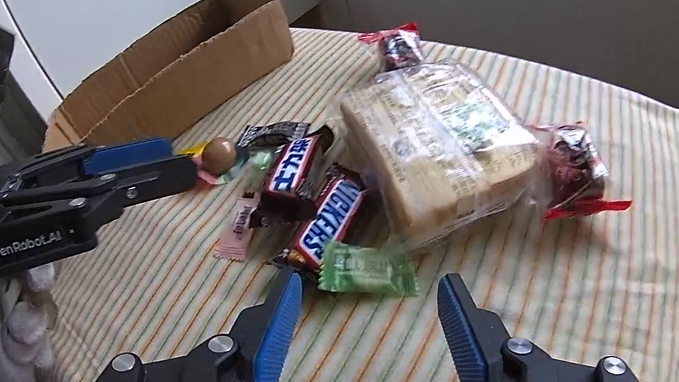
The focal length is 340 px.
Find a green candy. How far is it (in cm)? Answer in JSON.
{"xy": [368, 270], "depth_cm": 15.6}
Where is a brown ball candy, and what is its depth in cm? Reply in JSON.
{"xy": [221, 153], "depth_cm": 22.1}
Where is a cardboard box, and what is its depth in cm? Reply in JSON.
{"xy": [200, 66], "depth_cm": 23.7}
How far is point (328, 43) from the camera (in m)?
0.32
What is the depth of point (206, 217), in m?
0.20
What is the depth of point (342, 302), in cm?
15.8
